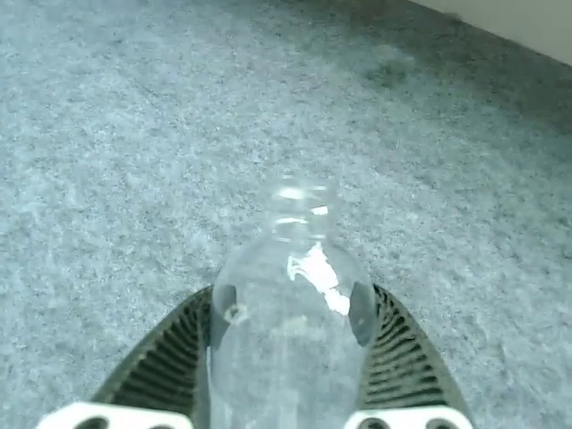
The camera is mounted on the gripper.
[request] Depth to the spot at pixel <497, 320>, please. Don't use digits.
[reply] twenty-one centimetres
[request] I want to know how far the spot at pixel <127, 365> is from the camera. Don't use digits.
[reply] eight centimetres
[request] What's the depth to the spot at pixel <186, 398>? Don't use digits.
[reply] eight centimetres
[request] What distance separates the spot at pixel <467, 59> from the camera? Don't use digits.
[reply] thirty-seven centimetres
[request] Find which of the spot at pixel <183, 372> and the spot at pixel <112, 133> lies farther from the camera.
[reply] the spot at pixel <112, 133>
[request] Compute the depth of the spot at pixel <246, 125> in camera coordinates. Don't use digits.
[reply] thirty centimetres
